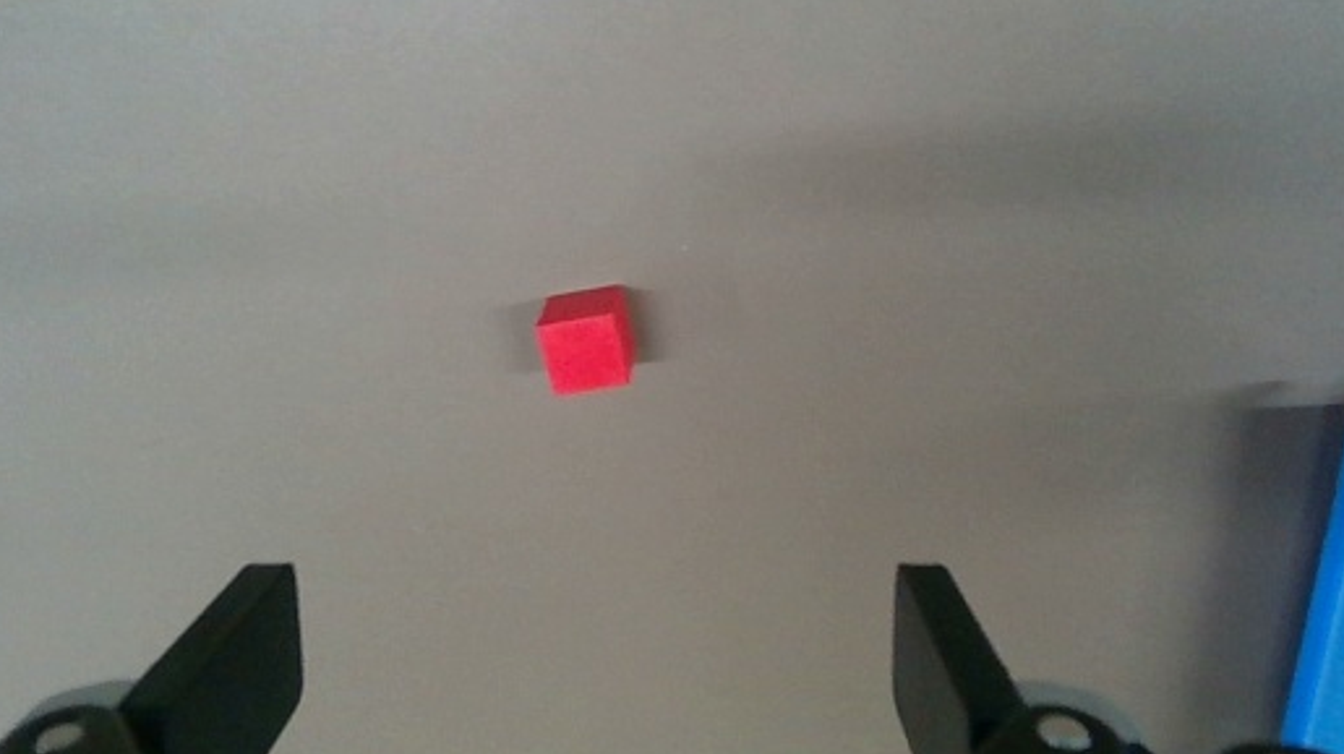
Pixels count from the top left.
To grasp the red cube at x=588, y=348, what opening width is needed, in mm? 40mm
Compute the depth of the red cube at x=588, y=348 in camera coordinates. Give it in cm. 44.0cm
